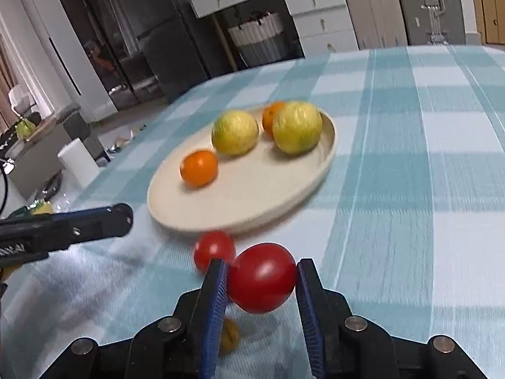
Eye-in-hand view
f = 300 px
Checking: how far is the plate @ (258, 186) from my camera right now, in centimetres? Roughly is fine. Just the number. 27
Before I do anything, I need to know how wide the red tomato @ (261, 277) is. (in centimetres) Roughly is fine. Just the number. 3
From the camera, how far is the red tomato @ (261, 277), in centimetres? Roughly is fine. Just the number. 11
